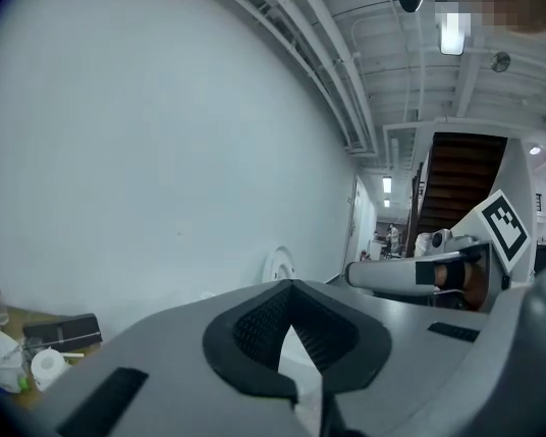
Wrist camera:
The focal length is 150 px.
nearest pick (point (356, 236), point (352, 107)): point (352, 107)
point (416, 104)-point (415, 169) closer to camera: point (416, 104)
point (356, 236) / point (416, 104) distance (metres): 2.76
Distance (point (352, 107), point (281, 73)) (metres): 0.89
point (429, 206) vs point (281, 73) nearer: point (281, 73)
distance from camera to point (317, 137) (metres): 1.49
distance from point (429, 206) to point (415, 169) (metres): 0.83
